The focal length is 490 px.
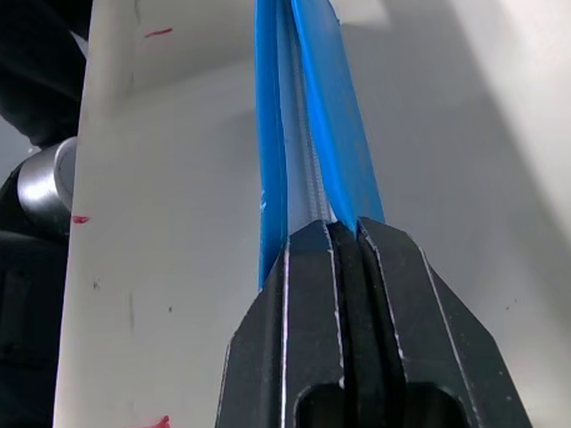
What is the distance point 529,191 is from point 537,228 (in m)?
0.014

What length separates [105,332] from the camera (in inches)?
7.46

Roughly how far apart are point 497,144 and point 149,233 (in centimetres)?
13.9

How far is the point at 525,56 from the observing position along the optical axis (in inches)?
7.30

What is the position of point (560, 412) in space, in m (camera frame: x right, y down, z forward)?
(0.076, 0.055, 0.136)

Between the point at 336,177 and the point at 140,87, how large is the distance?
17.6 cm

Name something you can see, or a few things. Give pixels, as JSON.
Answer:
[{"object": "pack", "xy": [306, 112]}]

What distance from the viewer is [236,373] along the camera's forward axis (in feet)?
0.201

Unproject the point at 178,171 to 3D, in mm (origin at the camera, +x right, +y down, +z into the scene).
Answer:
(-46, -18, 213)

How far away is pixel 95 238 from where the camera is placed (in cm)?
21.0

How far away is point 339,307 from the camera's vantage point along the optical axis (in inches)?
2.62

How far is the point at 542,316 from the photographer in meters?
0.147

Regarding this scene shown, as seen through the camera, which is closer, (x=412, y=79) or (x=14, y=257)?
(x=412, y=79)

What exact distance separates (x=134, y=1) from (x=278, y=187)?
0.752 ft

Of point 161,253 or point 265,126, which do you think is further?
point 161,253

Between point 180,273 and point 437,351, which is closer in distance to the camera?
point 437,351

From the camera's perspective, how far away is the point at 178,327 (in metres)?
0.182

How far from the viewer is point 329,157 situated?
9.9 cm
